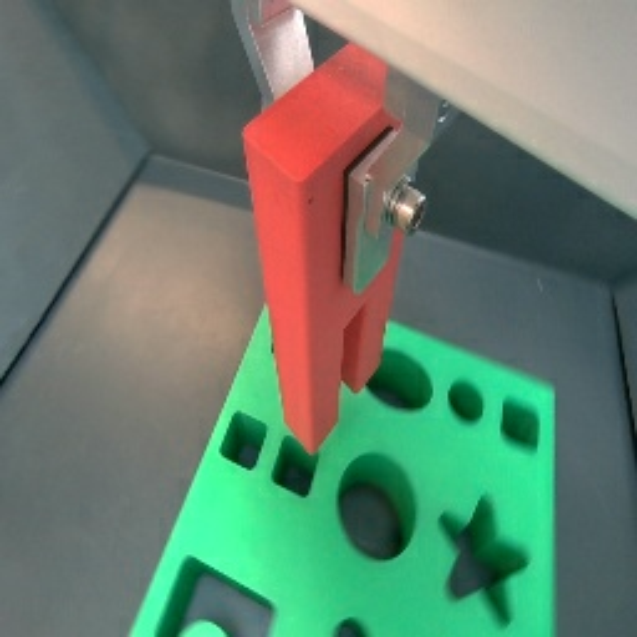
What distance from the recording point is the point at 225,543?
24.2 cm

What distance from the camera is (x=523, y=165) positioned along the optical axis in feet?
1.176

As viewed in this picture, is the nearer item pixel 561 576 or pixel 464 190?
pixel 561 576

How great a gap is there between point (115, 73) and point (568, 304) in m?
0.525

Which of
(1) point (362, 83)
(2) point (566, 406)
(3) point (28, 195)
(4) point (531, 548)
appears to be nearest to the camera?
(1) point (362, 83)

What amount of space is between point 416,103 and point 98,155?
43.5 centimetres

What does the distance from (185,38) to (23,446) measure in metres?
0.319

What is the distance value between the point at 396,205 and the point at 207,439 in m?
0.257

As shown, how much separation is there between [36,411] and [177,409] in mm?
121

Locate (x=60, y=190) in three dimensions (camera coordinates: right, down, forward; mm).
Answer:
(-257, -98, 394)

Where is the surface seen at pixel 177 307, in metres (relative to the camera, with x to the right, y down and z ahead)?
(-0.131, -0.008, 0.380)

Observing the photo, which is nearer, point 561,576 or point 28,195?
point 561,576

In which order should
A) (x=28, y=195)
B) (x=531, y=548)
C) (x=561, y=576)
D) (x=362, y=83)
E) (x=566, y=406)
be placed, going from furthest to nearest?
1. (x=28, y=195)
2. (x=566, y=406)
3. (x=561, y=576)
4. (x=531, y=548)
5. (x=362, y=83)

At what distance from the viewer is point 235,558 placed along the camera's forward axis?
238mm

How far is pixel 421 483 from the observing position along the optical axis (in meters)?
0.261

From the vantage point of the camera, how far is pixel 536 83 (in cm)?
6.3

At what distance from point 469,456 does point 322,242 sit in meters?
0.204

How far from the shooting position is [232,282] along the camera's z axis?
1.292 feet

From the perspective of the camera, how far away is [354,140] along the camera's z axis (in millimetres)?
106

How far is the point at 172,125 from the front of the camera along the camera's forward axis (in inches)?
17.78

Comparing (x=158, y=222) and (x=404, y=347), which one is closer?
(x=404, y=347)

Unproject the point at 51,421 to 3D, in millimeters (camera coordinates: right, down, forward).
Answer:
(-220, 66, 325)

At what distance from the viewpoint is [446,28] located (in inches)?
2.75
